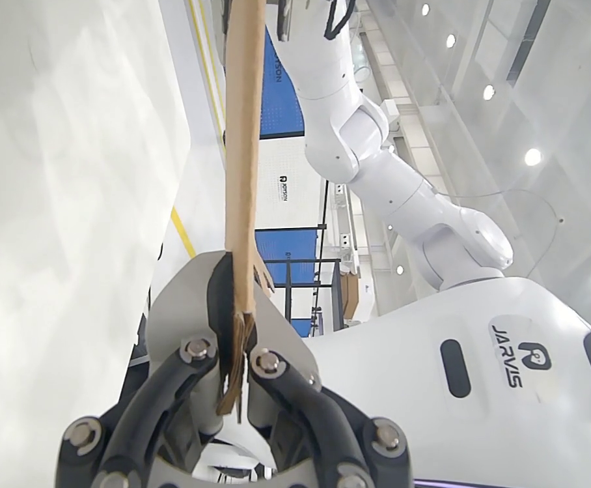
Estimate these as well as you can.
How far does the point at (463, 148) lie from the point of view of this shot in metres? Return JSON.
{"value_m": 5.37}

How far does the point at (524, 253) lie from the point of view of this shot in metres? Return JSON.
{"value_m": 4.47}

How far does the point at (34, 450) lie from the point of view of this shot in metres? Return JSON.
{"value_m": 0.19}

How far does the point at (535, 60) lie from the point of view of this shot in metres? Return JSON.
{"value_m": 4.19}

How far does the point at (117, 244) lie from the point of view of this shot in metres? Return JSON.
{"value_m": 0.34}

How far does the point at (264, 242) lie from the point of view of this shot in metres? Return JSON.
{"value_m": 4.01}

